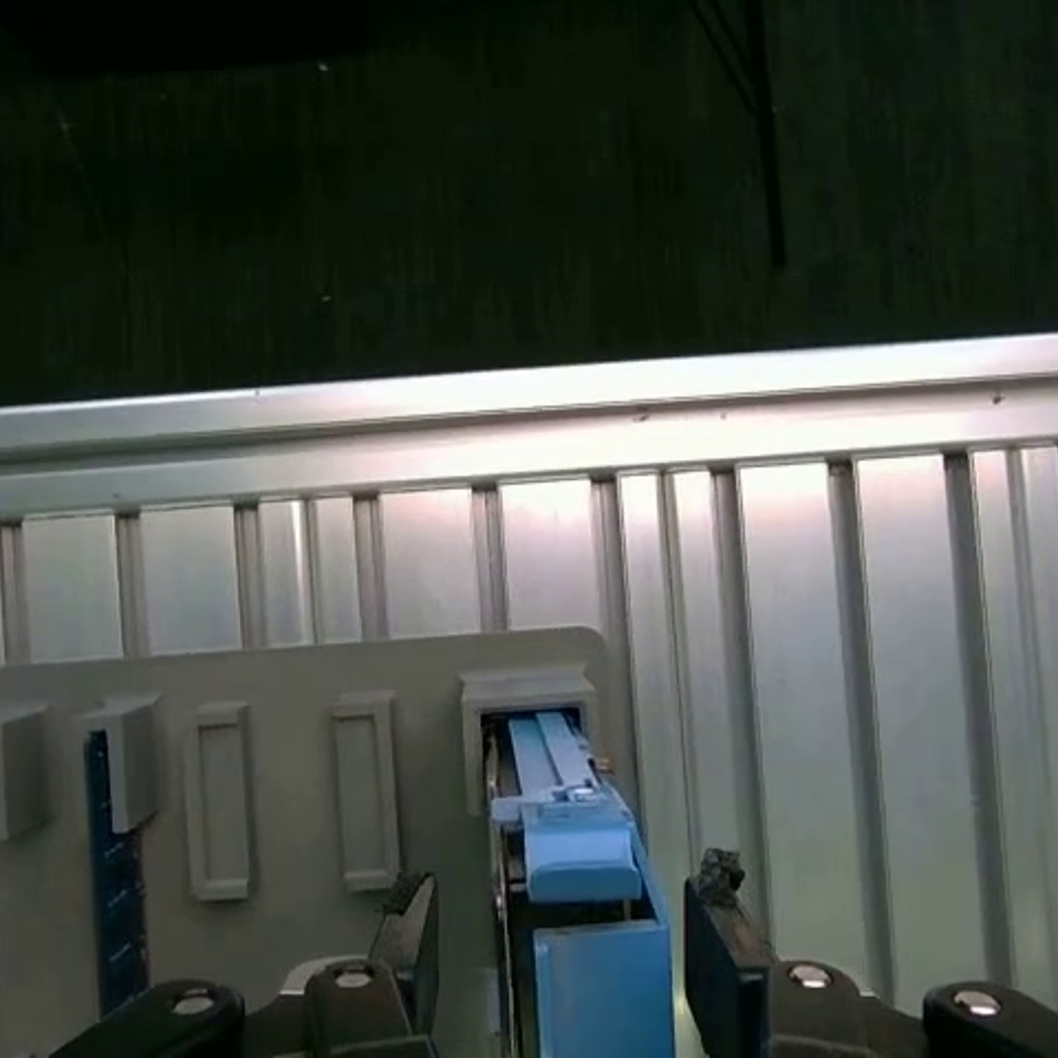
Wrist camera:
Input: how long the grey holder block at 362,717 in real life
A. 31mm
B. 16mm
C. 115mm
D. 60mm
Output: D.
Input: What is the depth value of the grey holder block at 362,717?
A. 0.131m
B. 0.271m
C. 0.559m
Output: B.
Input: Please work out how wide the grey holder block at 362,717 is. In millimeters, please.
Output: 18mm
